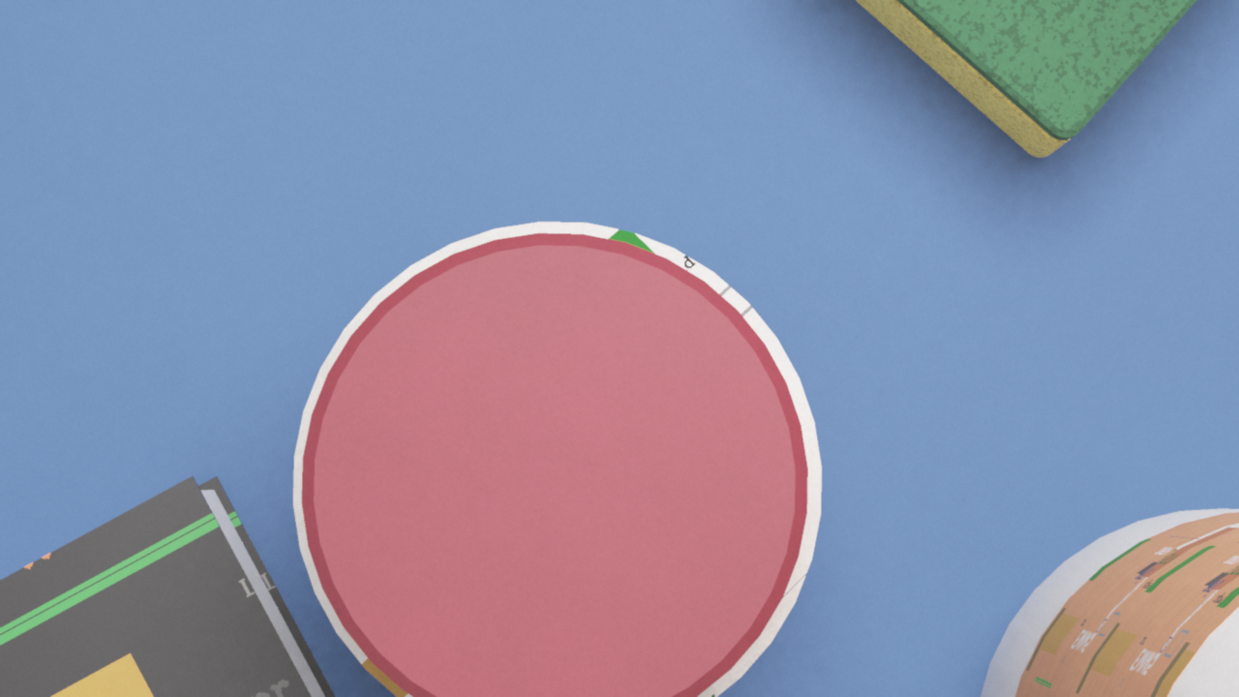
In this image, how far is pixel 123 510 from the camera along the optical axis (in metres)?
0.524

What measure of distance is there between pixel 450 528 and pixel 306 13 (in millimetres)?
142

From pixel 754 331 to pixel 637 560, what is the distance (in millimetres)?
38

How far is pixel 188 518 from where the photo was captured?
0.493 m

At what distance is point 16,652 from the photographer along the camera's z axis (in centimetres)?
49.2

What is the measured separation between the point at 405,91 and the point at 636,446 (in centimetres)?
12.9

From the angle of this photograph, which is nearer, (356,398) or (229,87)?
(356,398)

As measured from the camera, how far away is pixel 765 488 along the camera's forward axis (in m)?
0.422

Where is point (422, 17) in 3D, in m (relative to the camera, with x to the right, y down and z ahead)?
(-0.036, -0.060, 0.528)

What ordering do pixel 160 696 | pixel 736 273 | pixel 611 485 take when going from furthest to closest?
1. pixel 736 273
2. pixel 160 696
3. pixel 611 485

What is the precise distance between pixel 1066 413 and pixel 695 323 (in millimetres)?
125

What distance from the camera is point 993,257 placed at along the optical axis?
1.727ft

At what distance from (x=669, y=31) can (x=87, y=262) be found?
11.4 centimetres

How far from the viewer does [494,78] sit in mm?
528

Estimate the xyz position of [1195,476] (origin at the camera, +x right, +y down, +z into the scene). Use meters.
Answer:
(0.105, 0.023, 0.525)

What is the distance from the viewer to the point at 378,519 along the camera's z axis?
0.422m

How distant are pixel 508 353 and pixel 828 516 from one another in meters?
0.119

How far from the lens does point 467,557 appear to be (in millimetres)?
422

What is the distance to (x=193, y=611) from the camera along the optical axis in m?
0.493

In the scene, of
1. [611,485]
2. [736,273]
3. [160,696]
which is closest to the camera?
[611,485]

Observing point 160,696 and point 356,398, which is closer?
point 356,398

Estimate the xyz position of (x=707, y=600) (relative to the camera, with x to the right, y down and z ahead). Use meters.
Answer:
(0.013, 0.037, 0.421)

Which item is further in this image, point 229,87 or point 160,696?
point 229,87
